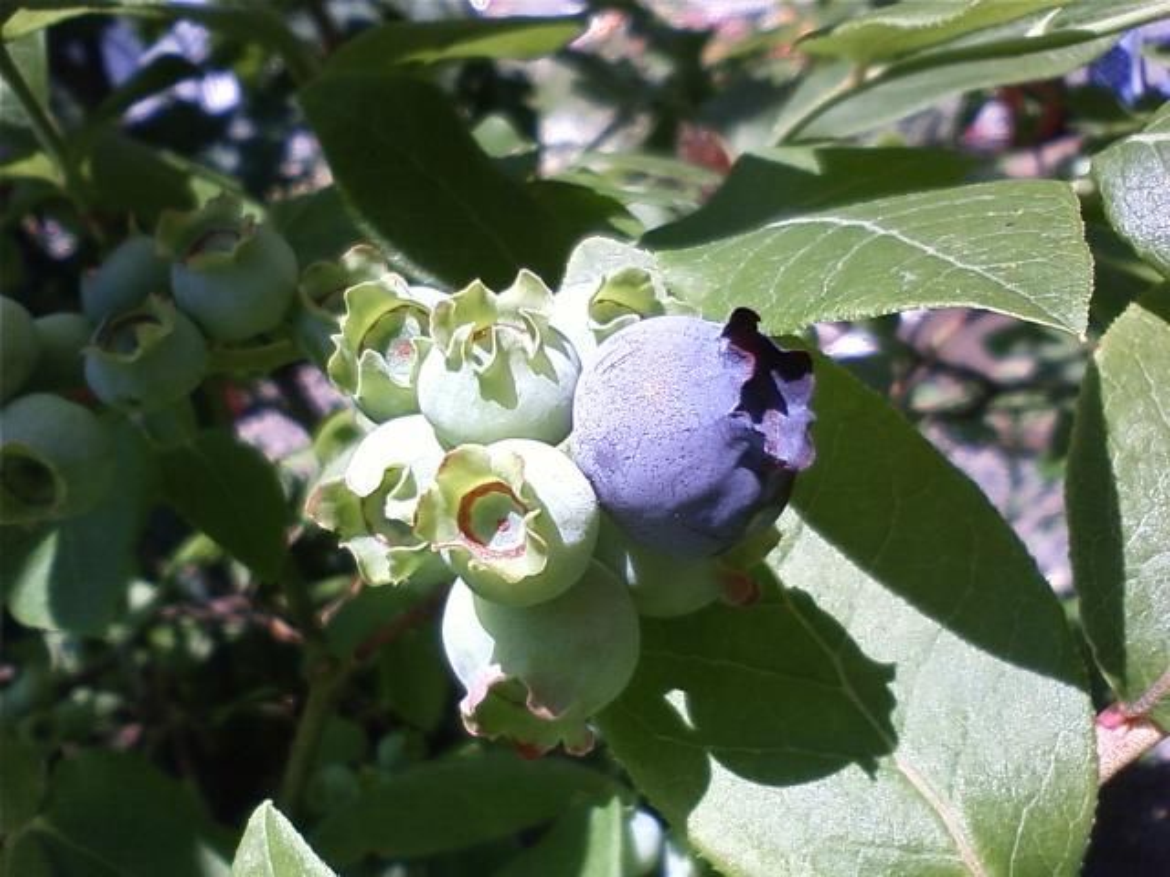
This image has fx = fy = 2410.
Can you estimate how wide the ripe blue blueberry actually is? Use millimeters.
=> 14 mm or so.
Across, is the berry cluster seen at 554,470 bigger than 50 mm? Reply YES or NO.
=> NO
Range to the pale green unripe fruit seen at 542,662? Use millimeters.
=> Looks like 147 mm.
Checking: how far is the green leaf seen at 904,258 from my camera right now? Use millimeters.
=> Its depth is about 157 mm.
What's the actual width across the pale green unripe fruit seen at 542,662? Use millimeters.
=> That'd be about 11 mm.
